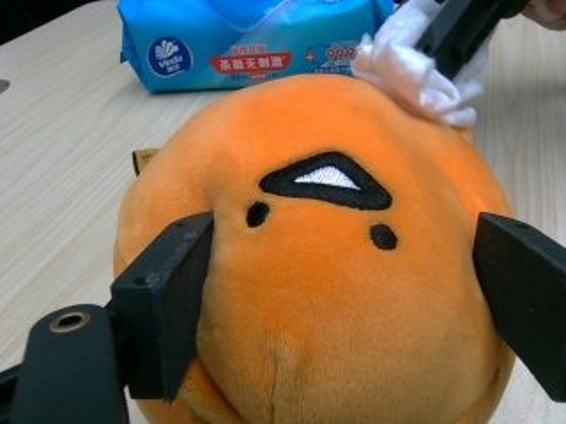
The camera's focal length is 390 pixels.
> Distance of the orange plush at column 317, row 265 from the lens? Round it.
It's roughly 0.08 meters from the lens.
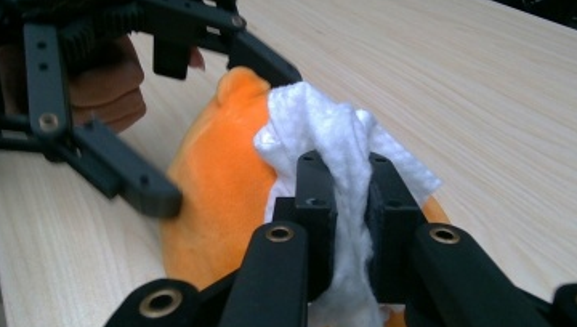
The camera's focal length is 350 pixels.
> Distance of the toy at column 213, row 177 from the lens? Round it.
It's roughly 0.11 meters from the lens.
